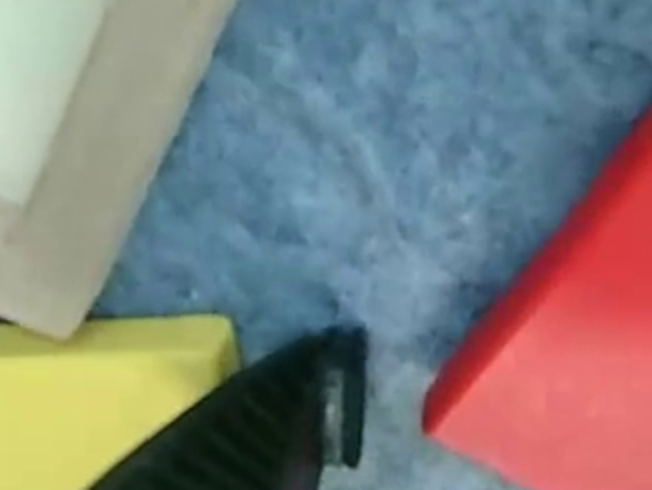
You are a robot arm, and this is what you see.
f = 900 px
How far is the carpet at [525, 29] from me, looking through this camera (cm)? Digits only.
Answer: 9.5
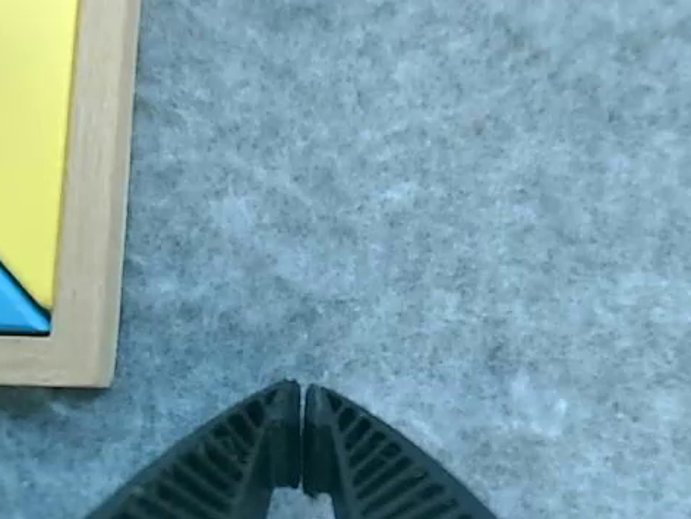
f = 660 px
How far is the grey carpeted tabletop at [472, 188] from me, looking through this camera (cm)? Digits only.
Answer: 14.4
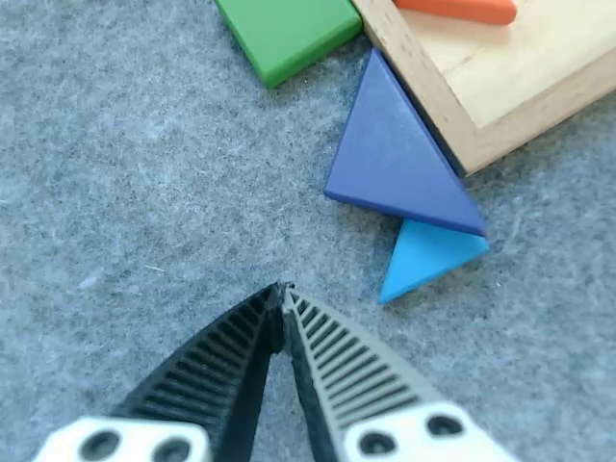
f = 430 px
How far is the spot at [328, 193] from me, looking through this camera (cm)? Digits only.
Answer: 12.7
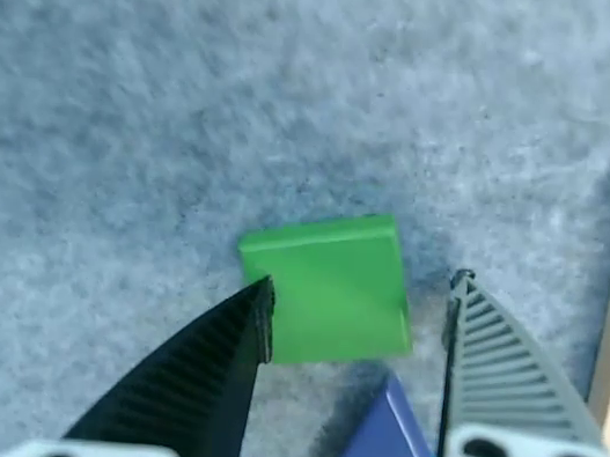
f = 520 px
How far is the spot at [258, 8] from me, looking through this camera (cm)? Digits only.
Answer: 9.1
